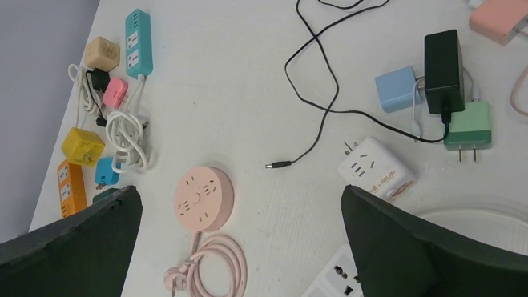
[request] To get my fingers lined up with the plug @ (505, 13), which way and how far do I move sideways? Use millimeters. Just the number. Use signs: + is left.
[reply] -261
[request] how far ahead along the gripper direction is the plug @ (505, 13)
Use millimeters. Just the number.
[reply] 241
